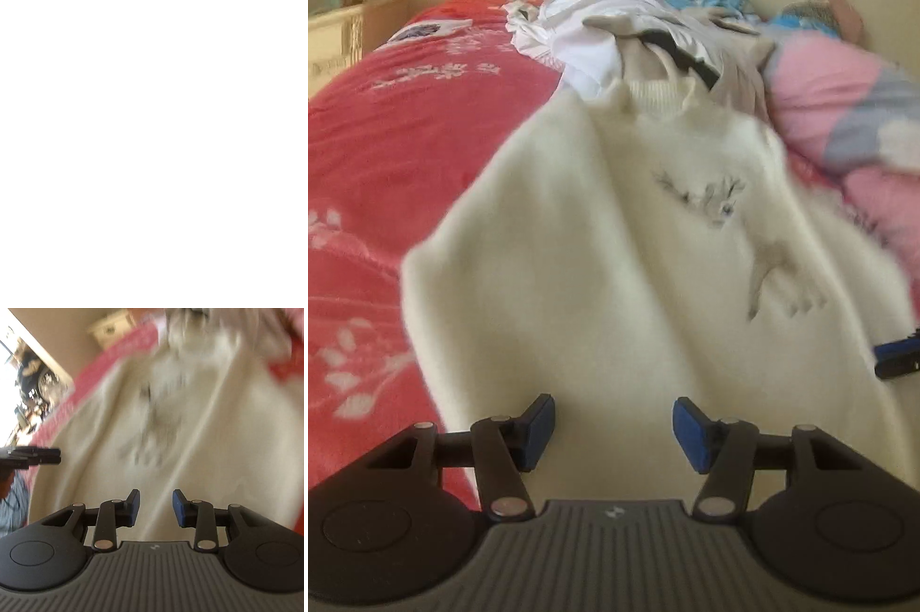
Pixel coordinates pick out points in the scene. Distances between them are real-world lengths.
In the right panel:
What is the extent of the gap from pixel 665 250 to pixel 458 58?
1.504 feet

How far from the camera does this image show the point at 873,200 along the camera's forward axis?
1.422 ft

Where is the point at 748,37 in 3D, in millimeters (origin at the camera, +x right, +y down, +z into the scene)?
(228, -461, 441)

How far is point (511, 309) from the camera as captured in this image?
0.607 feet

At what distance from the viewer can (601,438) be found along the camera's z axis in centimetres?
16.6

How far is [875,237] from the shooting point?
1.439ft

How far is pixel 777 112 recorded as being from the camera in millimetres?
497

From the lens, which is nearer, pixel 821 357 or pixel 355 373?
pixel 355 373

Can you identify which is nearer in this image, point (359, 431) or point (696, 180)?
point (359, 431)

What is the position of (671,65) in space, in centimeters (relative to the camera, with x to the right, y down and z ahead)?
(7.2, -30.5, 37.0)

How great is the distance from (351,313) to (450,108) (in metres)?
0.27

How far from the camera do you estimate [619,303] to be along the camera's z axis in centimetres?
21.3

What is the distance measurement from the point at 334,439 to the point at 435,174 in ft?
0.69

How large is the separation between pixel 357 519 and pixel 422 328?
122 mm

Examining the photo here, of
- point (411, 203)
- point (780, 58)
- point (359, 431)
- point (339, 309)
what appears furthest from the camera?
point (780, 58)

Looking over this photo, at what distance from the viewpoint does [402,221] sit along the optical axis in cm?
20.8

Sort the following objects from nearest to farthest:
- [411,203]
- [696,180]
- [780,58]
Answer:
1. [411,203]
2. [696,180]
3. [780,58]

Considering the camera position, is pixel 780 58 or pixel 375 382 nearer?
pixel 375 382

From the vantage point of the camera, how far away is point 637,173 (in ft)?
1.01

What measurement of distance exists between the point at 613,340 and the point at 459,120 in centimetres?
27.9

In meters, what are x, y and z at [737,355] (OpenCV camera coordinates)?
(0.084, 0.034, 0.230)

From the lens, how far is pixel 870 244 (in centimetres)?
36.0

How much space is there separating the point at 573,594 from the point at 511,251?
0.618 feet
